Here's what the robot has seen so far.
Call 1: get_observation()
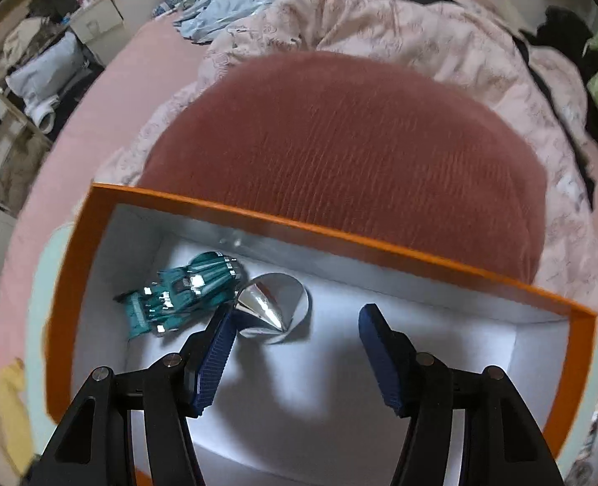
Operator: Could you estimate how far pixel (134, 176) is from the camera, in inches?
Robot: About 12.4 inches.
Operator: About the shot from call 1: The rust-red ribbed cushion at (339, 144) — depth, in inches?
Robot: About 4.4 inches.
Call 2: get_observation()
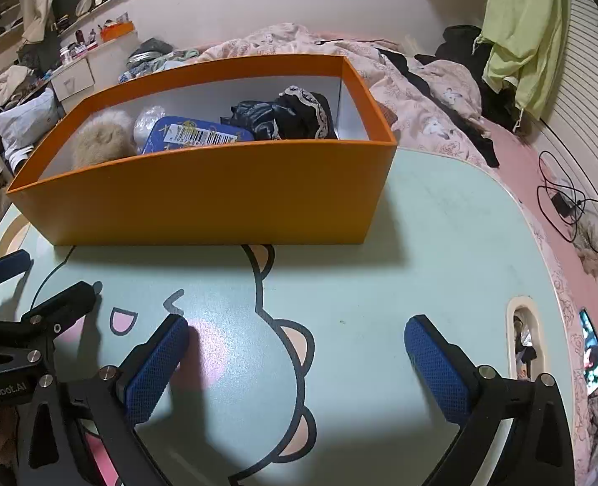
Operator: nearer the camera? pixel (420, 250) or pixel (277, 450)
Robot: Pixel (277, 450).
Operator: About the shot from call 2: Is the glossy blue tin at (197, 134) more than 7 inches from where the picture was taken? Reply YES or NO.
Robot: NO.
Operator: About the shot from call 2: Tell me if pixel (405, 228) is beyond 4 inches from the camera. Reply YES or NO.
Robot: YES.
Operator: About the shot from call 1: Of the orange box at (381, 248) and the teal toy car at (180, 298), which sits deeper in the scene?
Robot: The teal toy car.
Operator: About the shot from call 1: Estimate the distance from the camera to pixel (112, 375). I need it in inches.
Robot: About 2.3 inches.
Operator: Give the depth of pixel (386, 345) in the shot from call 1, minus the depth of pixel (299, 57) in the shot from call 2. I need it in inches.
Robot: -2.5 inches.
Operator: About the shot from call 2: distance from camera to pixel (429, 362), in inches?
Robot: About 3.2 inches.
